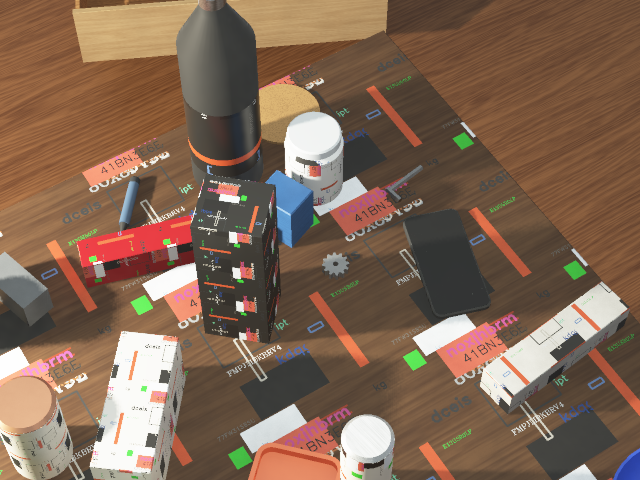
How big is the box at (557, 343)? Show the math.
Actual span ≈ 18.6 cm
Edge pixels: (490, 395), (618, 298)
Span in the image = √((618 - 490)² + (395 - 298)²) = 161 px
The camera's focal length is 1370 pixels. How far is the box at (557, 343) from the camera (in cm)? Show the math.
Depth = focal length × actual span / span in the image = 1370 × 18.6 / 161 = 158.3 cm
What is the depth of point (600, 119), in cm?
293.6
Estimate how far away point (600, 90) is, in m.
2.98
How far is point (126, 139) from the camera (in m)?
2.91
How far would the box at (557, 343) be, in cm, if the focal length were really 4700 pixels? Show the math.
Depth = focal length × actual span / span in the image = 4700 × 18.6 / 161 = 543.0 cm
